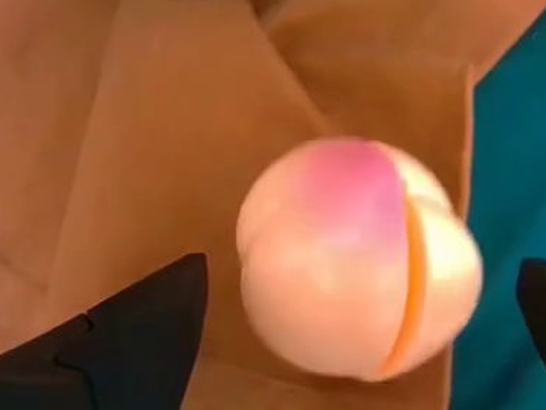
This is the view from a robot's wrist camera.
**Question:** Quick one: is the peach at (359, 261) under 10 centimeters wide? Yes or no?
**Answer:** Yes

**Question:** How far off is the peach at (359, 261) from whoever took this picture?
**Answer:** About 8.6 centimeters.

